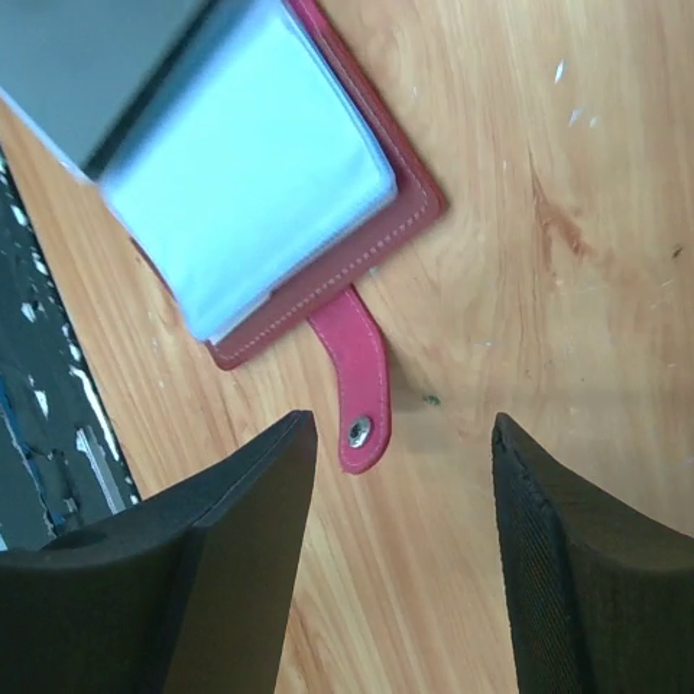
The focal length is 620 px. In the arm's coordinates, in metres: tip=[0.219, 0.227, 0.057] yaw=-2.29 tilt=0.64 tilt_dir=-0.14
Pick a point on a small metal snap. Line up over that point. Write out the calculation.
Small metal snap: pixel (362, 427)
Spot straight below the gripper: (457, 364)
Error right in the image ~ -0.022 m
Error up in the image ~ -0.016 m
Image right, in the arm's axes = (cos(yaw), sin(yaw)) = (cos(-2.29), sin(-2.29)) = (-0.659, -0.752)
Image up, in the arm's axes = (-sin(yaw), cos(yaw)) = (0.752, -0.659)
Move = error right * image right + error up * image up = -0.022 * (-0.659, -0.752) + (-0.016) * (0.752, -0.659) = (0.002, 0.027) m
New position = tip + move = (0.219, 0.227) + (0.002, 0.027) = (0.221, 0.254) m
Length of the move = sqrt(0.002**2 + 0.027**2) = 0.027 m
Lined up already (within 0.02 m)? 0.027 >= 0.02, so no
